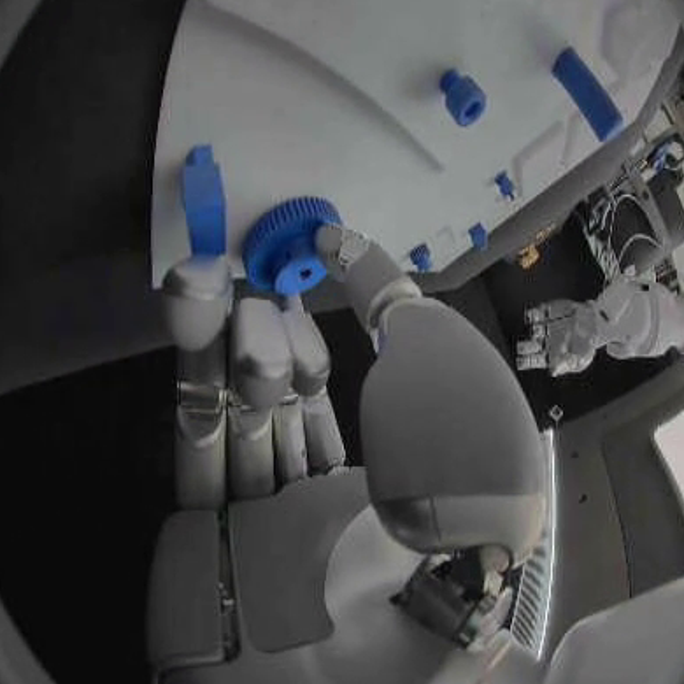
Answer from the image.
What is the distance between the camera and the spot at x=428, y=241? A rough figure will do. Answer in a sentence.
From the viewpoint of this photo, the spot at x=428, y=241 is 23 centimetres away.
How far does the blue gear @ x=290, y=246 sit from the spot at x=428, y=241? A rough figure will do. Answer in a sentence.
The actual distance between the spot at x=428, y=241 and the blue gear @ x=290, y=246 is close to 17 centimetres.
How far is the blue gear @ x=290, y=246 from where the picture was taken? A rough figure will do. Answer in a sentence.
The camera is separated from the blue gear @ x=290, y=246 by 12 centimetres.
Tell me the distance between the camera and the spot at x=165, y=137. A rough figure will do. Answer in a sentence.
From the viewpoint of this photo, the spot at x=165, y=137 is 5 centimetres away.
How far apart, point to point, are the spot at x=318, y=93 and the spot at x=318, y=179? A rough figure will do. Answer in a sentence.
Measured in 3D, the distance from the spot at x=318, y=93 to the spot at x=318, y=179 is 4 centimetres.
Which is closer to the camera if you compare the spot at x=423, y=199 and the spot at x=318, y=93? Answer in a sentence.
The nearer to the camera, of the spot at x=423, y=199 and the spot at x=318, y=93, is the spot at x=318, y=93.
